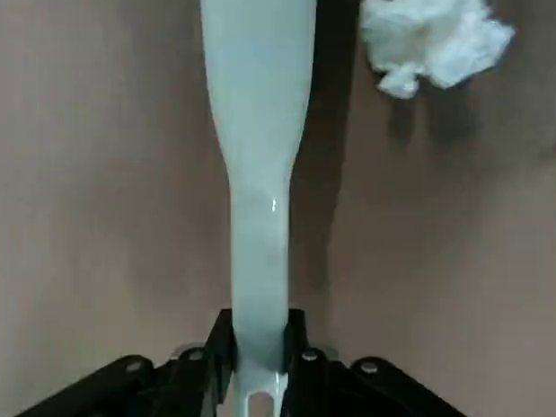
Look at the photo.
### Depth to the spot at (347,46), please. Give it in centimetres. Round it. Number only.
16

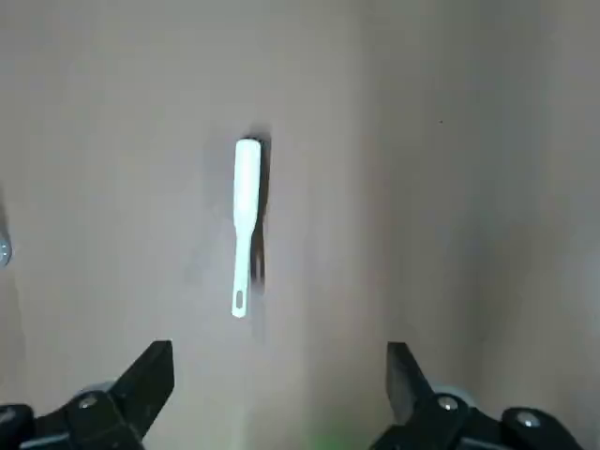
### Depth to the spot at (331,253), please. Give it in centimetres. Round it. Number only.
64

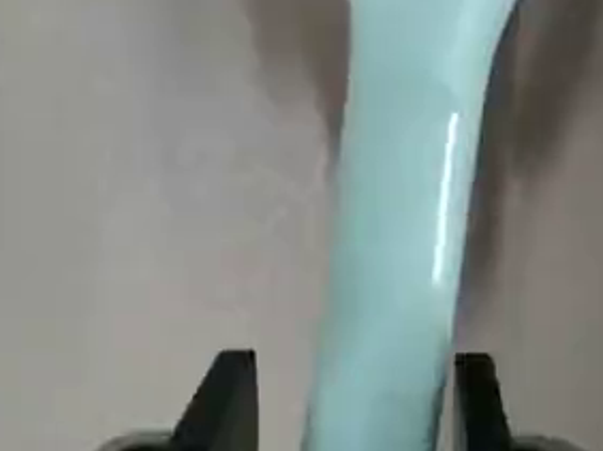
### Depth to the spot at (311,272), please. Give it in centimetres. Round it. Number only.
22

